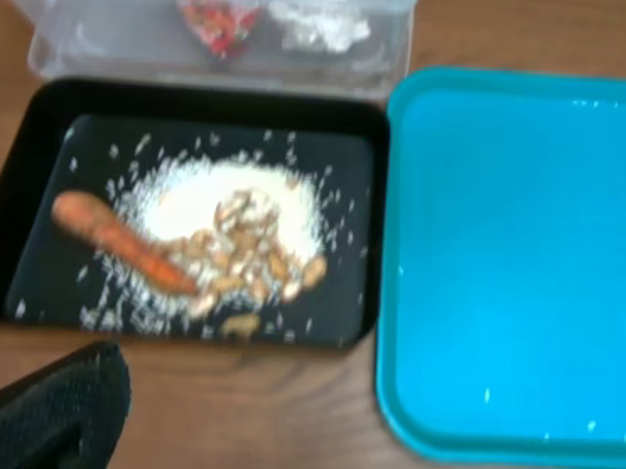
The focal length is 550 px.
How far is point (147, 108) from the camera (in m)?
0.435
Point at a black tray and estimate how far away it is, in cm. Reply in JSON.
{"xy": [12, 277], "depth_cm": 38.0}
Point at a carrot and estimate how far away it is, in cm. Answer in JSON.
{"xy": [83, 216], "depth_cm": 37.9}
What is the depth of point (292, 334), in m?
0.379
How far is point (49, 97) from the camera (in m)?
0.409
